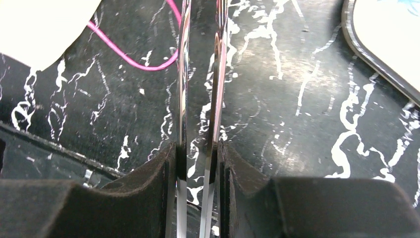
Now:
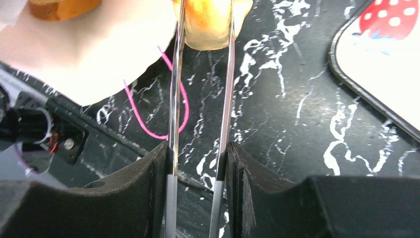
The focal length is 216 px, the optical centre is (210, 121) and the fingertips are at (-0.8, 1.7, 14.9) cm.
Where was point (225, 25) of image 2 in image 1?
out of view
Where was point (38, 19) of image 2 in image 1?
out of view
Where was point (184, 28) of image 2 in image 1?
out of view
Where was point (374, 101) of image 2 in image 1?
[395, 80]
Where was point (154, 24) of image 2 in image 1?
out of view
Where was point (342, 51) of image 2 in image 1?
[359, 11]
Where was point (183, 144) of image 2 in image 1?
[148, 149]
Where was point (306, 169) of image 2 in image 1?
[310, 168]
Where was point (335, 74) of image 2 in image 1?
[349, 44]
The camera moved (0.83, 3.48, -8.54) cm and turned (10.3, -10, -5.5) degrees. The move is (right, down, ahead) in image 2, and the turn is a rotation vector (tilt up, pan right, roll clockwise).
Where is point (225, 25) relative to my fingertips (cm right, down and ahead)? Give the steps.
In image 1: out of view, so can't triangulate
Depth by eye ≈ 15.7 cm
Right of the camera = (x - centre x) * depth / focal length = (225 - 210) * 15.7 / 216 = 1.1 cm
Down from the camera = (y - centre y) * depth / focal length = (25 - 121) * 15.7 / 216 = -7.0 cm
From the fingertips = (right, down, depth) - fingertips = (1.1, -7.0, 15.7) - (-0.8, 1.7, 14.9) = (1.9, -8.7, 0.8) cm
Would closing now pinch that exact spot? no
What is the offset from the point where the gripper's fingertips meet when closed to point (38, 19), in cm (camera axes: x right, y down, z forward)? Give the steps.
In image 1: out of view, so can't triangulate
Depth by eye ≈ 23.9 cm
Right of the camera ≈ -19.3 cm
Down from the camera ≈ -11.5 cm
From the fingertips = (right, down, depth) - fingertips = (-19.3, -11.5, 23.9) - (-0.8, 1.7, 14.9) = (-18.5, -13.2, 9.0) cm
Would closing now pinch that exact spot? no
